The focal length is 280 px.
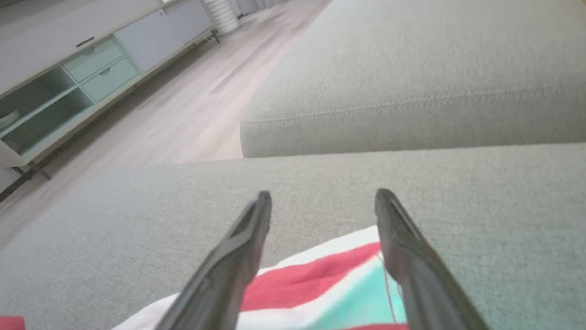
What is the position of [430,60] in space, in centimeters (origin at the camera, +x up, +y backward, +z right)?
(13.7, -35.4, 17.9)

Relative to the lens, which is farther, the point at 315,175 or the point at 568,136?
the point at 568,136

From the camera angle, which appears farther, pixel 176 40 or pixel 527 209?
pixel 176 40

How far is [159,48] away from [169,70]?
46.0 centimetres

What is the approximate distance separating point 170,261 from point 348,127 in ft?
0.886

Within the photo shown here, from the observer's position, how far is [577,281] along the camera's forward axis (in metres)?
0.104

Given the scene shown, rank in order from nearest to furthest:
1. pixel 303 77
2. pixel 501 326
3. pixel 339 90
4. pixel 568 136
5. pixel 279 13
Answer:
pixel 501 326 → pixel 568 136 → pixel 339 90 → pixel 303 77 → pixel 279 13

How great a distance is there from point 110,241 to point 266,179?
16.4cm

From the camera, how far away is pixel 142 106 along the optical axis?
2187 mm

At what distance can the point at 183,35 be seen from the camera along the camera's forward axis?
8.473 feet

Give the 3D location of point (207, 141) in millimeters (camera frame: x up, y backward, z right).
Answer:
(102, -1299, -381)

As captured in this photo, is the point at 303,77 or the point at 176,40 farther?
the point at 176,40

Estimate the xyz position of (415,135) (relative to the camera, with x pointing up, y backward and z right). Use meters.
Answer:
(0.038, -0.344, 0.155)

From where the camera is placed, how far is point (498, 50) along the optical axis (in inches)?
12.46

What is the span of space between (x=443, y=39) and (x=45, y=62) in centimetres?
256.2

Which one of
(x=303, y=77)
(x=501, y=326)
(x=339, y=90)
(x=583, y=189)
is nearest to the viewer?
(x=501, y=326)

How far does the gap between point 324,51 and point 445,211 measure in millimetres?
410

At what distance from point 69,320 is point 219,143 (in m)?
1.058

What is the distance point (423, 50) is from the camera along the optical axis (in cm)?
37.1

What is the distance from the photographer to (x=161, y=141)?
1.507m

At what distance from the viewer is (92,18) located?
90.02 inches

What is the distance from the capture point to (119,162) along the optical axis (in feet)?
4.975

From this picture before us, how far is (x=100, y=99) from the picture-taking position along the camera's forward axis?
2006mm
